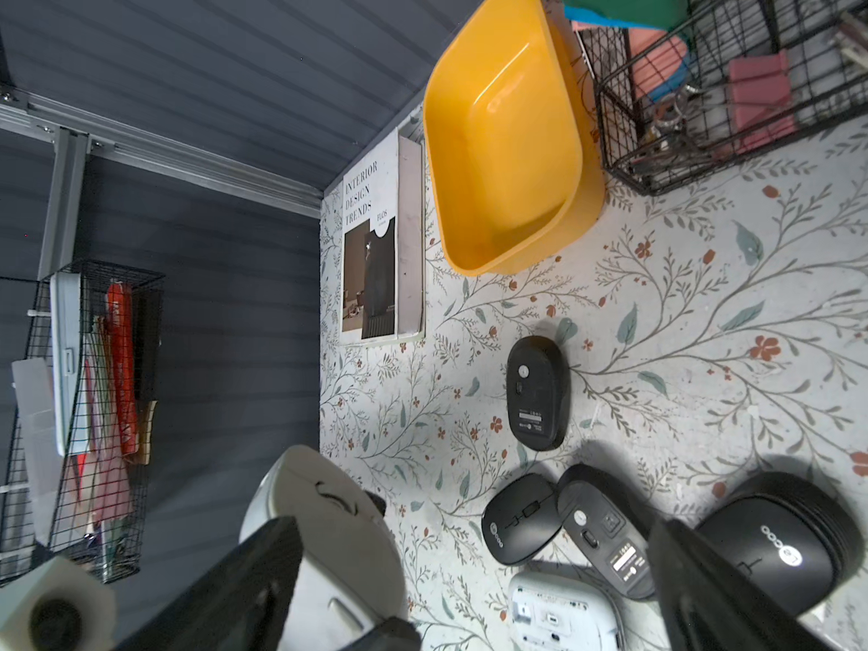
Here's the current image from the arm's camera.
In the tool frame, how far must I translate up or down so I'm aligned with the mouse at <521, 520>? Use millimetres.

down 215 mm

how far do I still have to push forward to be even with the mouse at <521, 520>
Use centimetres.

17.0 cm

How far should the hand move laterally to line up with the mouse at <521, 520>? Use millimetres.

right 38 mm

